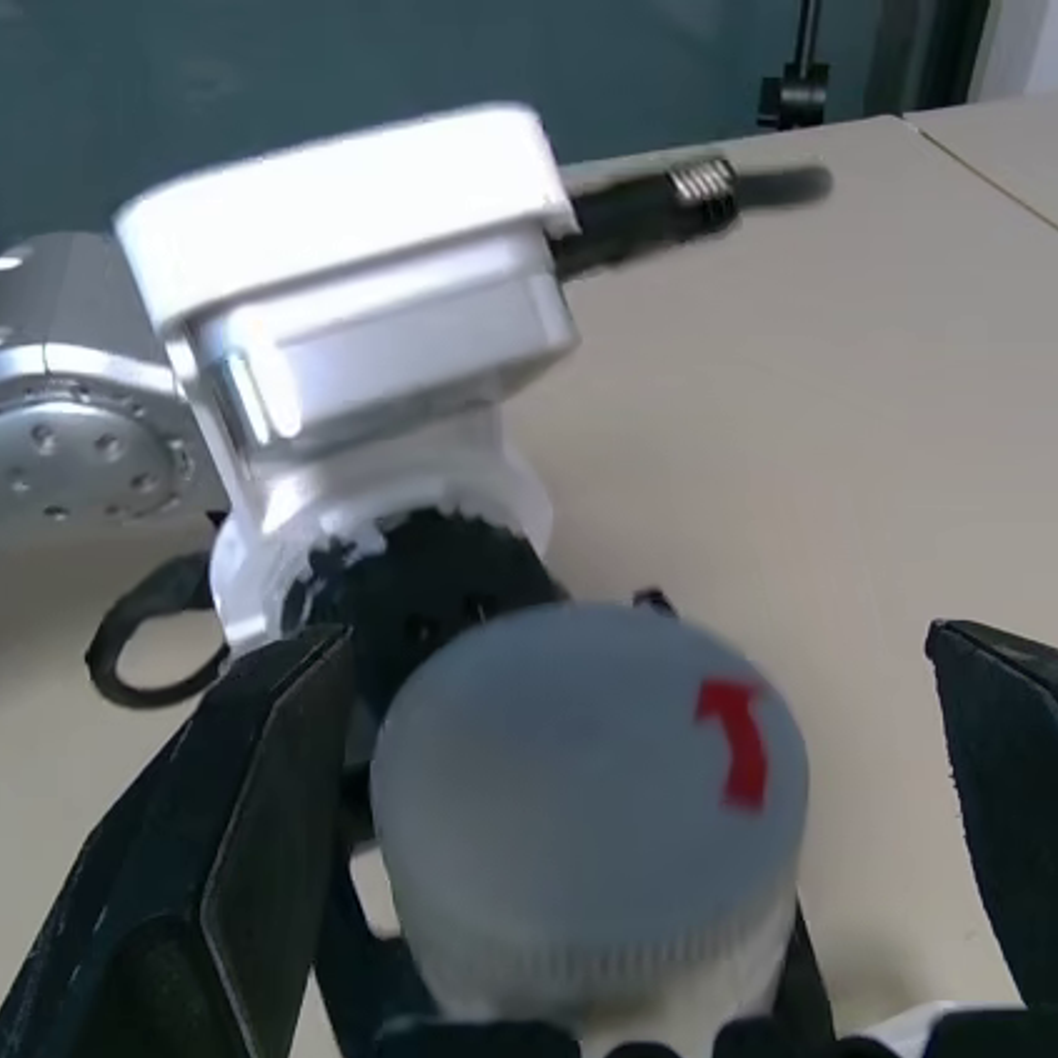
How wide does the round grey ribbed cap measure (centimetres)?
4.5 centimetres
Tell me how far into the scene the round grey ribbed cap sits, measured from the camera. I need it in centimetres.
10.5 centimetres
